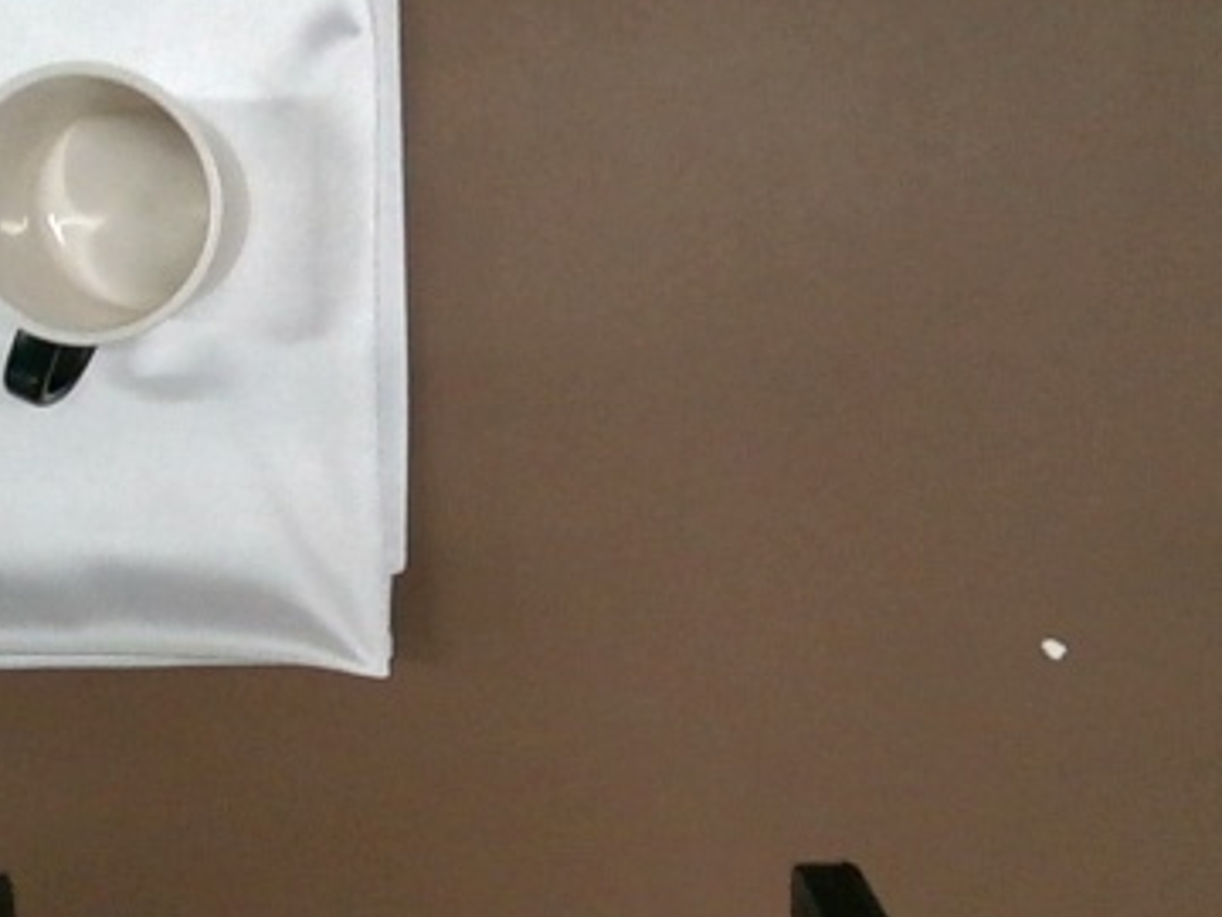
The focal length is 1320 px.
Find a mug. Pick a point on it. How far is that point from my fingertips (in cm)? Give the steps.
Where the fingertips would meet: pixel (410, 888), depth: about 16.4 cm
Mug: pixel (86, 181), depth: about 52.3 cm
Forward = object depth - fingertip depth = 52.3 - 16.4 = 35.9 cm
Right of the fingertips: about -15.3 cm
Down from the fingertips: about -15.1 cm
Straight-line distance = sqrt(forward^2 + right^2 + down^2) = sqrt(35.9^2 + (-15.3)^2 + (-15.1)^2) = 41.8 cm
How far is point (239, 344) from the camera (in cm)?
53.1
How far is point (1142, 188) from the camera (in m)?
0.53
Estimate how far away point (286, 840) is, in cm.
56.9
